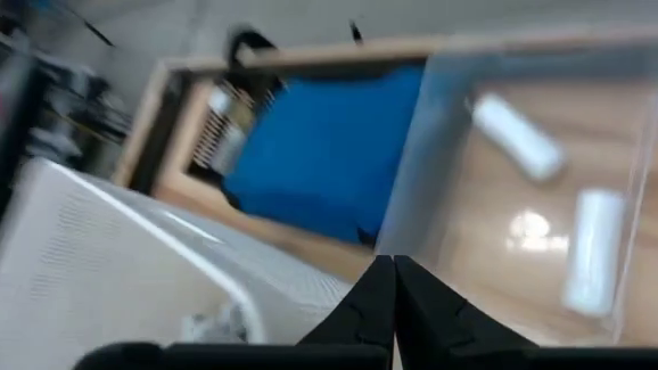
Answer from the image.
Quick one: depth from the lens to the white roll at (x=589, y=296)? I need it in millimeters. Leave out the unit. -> 235
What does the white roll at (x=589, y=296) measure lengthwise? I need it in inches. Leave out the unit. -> 3.2
